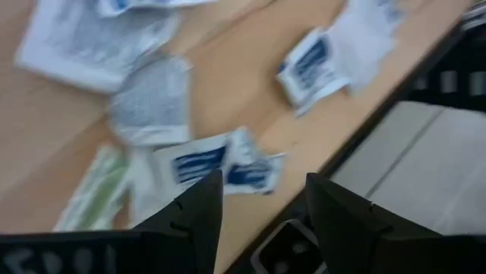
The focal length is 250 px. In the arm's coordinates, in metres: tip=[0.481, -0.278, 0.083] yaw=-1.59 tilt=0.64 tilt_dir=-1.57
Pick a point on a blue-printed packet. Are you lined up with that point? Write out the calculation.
Blue-printed packet: pixel (216, 161)
Where the gripper would land if lowered straight down: (216, 151)
Gap right in the image ≈ 0.000 m
Gap up in the image ≈ -0.006 m
Image right, in the arm's axes = (cos(yaw), sin(yaw)) = (cos(-1.59), sin(-1.59)) = (-0.019, -1.000)
Image up, in the arm's axes = (-sin(yaw), cos(yaw)) = (1.000, -0.019)
Move = gap right × image right + gap up × image up = 0.000 × (-0.019, -1.000) + (-0.006) × (1.000, -0.019) = (-0.006, 0.000) m
New position = tip + move = (0.481, -0.278) + (-0.006, 0.000) = (0.475, -0.278) m
Length of the move = √((-0.006)² + 0.000²) = 0.006 m
Lined up (within 0.02 m)? 0.006 < 0.02, so yes
